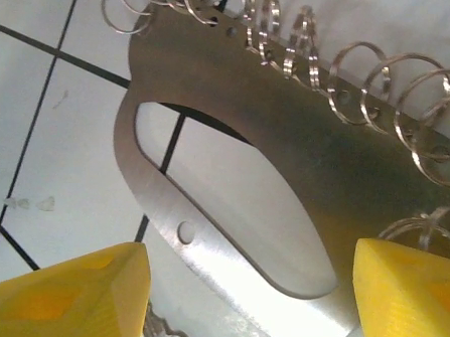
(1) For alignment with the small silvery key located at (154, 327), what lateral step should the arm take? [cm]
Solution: left: 3.5
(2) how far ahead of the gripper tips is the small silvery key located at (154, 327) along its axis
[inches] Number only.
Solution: 1.1
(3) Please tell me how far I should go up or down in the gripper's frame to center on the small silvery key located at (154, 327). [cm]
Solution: down: 6.3
